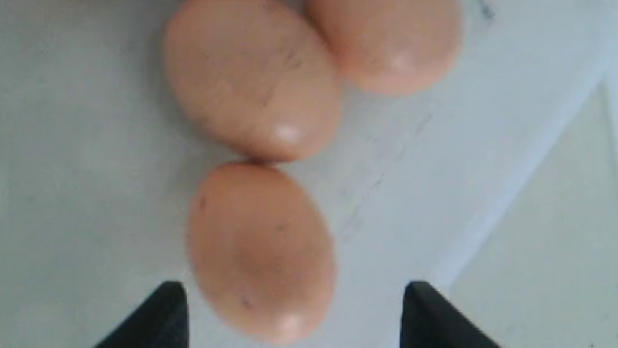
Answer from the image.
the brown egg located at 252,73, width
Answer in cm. 5.6 centimetres
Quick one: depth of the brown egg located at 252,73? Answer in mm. 152 millimetres
